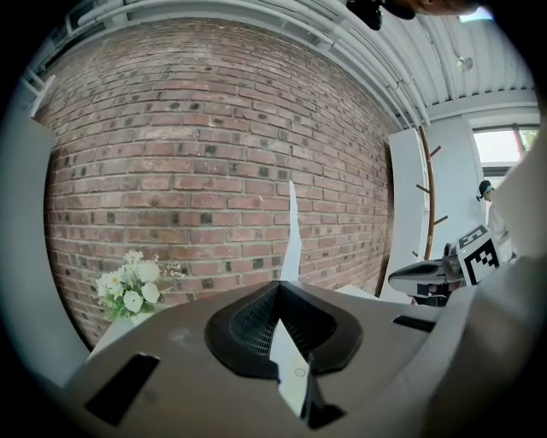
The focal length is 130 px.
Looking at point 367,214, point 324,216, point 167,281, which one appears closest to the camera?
point 167,281

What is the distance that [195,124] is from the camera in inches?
13.72

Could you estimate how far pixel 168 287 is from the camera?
1.131 feet

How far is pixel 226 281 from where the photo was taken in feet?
1.415

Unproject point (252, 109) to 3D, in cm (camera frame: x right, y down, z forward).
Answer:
(-9.2, -43.3, 42.4)

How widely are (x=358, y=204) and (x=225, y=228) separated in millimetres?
751

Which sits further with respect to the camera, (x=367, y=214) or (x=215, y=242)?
(x=367, y=214)

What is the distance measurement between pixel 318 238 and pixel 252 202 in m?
0.351

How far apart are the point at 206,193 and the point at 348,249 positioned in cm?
77.1

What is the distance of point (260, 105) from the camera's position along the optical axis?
1.427ft

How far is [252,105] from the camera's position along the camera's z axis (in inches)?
16.65

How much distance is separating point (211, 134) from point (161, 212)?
1.017 feet

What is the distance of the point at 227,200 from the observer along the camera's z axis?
419 millimetres

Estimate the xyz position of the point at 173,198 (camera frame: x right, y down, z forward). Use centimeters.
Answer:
(-32.6, -6.2, 34.7)

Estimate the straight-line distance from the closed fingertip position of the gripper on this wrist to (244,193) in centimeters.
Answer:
37.9

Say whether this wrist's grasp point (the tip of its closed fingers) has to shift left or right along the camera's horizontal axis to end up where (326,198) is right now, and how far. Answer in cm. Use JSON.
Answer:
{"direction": "right", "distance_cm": 24.1}

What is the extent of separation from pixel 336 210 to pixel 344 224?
0.337 ft

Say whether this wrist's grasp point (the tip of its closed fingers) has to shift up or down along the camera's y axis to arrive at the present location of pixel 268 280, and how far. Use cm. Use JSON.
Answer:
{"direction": "down", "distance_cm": 20.0}

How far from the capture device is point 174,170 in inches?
13.42

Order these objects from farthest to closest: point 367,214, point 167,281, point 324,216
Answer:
point 367,214, point 324,216, point 167,281

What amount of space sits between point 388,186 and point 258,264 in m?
1.235

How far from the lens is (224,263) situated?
42.6cm

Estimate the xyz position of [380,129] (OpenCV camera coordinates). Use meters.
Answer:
(0.994, -0.841, 0.877)

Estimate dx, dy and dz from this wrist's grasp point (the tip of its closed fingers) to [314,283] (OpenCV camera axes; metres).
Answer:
(0.192, 0.280, 0.494)

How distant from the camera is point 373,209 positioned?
0.806m

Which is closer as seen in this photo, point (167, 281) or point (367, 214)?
point (167, 281)

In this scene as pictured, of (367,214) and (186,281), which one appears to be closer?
(186,281)
